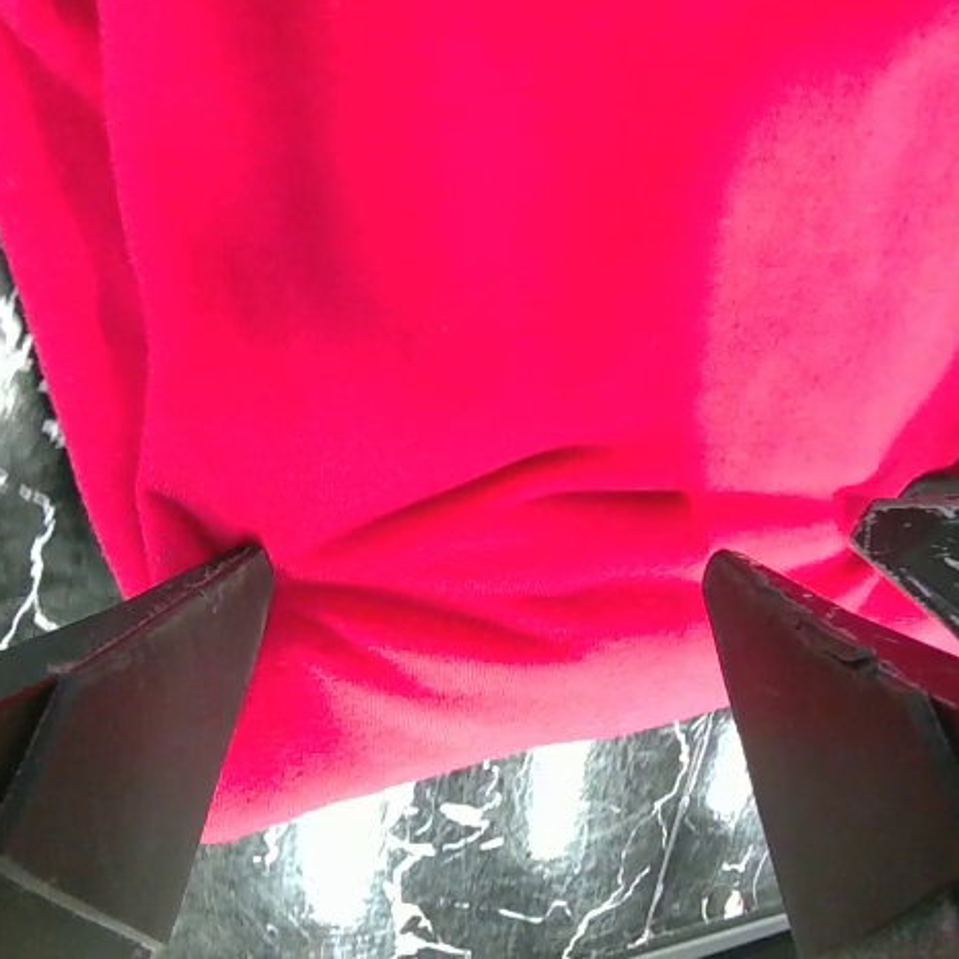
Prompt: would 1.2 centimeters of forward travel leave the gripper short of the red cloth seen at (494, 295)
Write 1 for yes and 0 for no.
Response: 1

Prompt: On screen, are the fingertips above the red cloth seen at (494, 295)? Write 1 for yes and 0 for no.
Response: 0

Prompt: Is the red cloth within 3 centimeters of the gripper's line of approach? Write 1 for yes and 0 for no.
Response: 0

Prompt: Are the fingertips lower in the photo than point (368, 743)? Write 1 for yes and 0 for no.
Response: 0

